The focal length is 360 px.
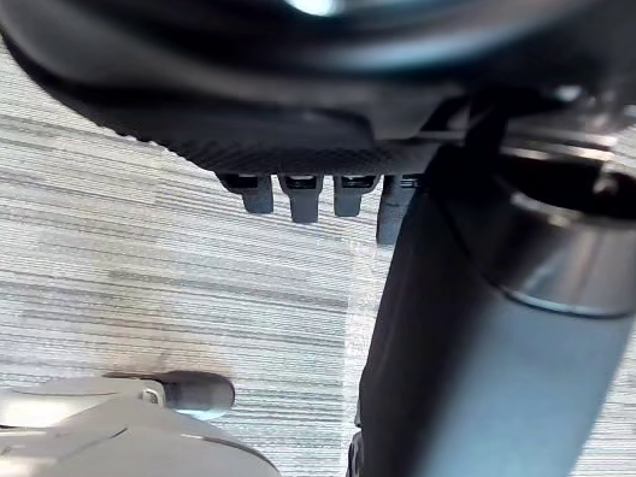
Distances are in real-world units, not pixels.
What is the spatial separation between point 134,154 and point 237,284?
248 millimetres

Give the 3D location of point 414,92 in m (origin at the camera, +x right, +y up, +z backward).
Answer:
(0.011, 0.017, -0.043)

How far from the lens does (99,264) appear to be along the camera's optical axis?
516 millimetres

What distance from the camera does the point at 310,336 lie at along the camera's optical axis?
559mm

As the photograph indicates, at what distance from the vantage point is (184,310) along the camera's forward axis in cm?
52.8

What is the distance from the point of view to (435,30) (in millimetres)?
37

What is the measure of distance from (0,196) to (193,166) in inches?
9.95

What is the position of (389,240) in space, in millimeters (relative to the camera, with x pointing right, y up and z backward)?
(24, -1, -121)

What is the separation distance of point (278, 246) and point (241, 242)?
0.191ft

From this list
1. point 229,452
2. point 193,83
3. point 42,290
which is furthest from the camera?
point 42,290

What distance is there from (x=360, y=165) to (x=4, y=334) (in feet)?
1.980

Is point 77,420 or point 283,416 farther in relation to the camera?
point 283,416

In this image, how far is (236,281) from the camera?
0.552m

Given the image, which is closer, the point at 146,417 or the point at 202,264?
the point at 146,417

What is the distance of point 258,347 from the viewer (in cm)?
54.0

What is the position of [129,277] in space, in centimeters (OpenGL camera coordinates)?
(-26.8, -5.7, -52.1)

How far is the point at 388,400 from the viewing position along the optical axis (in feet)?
0.167

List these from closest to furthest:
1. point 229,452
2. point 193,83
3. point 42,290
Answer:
point 193,83, point 229,452, point 42,290

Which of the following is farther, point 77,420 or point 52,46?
point 77,420

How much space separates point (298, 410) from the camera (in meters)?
0.534

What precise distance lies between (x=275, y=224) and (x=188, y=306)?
0.179 metres

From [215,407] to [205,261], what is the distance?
21.0 centimetres

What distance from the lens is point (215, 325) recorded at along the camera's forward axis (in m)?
0.533
